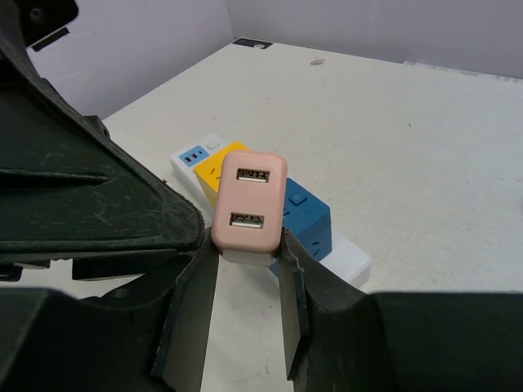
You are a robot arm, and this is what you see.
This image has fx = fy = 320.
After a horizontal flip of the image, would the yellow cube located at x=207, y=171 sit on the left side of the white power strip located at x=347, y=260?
No

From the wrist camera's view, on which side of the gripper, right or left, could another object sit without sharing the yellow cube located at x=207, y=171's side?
Right

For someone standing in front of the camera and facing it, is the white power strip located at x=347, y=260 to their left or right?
Left

